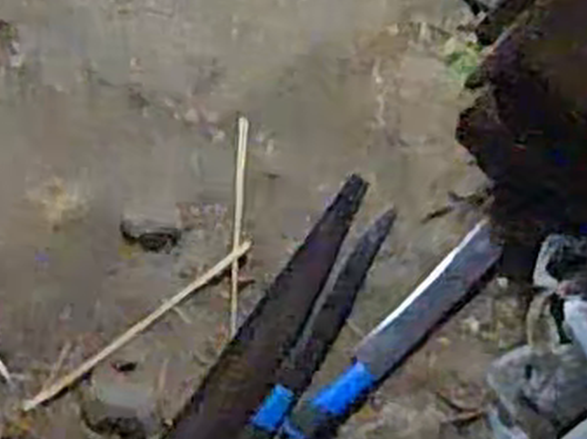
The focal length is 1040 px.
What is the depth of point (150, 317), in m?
1.25
